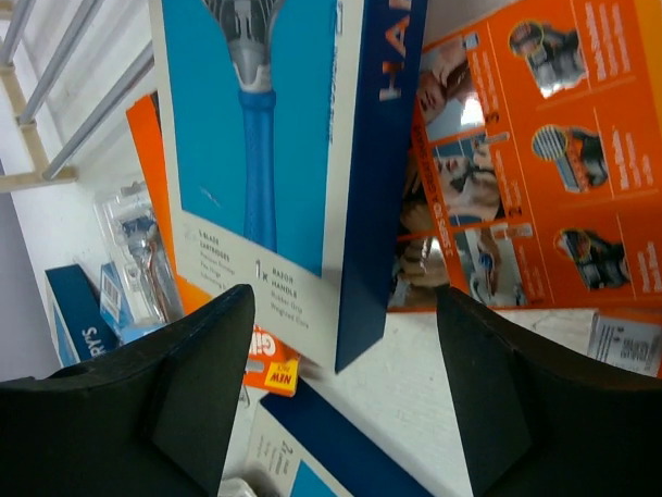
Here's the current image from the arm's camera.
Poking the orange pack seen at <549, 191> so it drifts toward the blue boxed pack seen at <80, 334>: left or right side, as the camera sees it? right
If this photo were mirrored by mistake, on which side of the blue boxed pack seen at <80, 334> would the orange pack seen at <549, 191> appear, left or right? left
